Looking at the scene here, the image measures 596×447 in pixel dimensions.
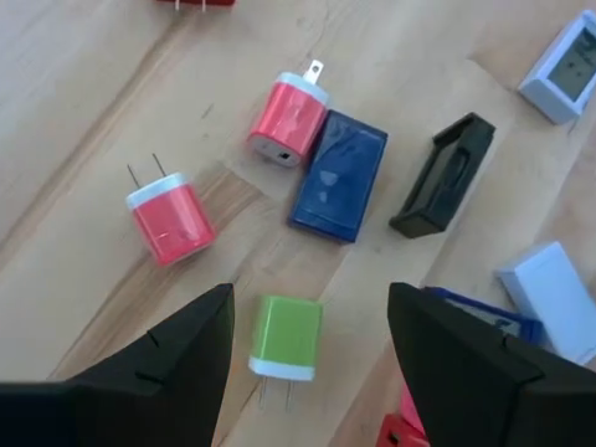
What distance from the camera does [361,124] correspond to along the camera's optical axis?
20.4 cm

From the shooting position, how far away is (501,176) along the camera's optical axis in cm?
23.4

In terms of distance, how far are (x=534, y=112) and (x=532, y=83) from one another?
1.8cm

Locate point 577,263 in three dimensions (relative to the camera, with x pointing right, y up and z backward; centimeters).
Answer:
(16.3, -2.4, -24.1)

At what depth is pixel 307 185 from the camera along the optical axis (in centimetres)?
19.5

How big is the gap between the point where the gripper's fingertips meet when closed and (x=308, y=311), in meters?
0.068

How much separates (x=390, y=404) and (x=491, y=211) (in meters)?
0.118

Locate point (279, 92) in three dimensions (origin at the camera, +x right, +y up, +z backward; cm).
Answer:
(-0.9, 6.1, -18.8)

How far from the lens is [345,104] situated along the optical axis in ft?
0.722

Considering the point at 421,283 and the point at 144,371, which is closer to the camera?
the point at 144,371

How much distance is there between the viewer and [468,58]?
24.3 centimetres

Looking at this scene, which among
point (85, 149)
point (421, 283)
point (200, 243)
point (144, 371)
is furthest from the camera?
point (421, 283)

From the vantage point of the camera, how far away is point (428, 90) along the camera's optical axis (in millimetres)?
231

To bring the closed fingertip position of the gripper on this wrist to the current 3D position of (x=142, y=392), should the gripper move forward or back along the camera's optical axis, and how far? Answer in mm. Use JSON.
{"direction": "back", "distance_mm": 59}

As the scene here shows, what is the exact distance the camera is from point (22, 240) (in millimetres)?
179

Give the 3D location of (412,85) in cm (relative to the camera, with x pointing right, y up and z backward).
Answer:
(6.4, 7.8, -23.0)

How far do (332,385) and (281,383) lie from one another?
0.084 ft

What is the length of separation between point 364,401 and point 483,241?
108mm

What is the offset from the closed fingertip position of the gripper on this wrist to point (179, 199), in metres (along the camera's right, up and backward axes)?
(-0.055, 0.031, -0.060)

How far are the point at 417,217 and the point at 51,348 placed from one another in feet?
0.589

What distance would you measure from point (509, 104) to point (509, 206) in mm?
61

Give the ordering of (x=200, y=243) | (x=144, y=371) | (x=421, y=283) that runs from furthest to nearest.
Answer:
(x=421, y=283), (x=200, y=243), (x=144, y=371)

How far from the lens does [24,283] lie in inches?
6.98

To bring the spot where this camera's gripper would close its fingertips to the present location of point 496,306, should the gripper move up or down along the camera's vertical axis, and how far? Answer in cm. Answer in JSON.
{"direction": "down", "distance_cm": 2.5}

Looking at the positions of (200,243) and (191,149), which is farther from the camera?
(191,149)

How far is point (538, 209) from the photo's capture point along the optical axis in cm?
24.0
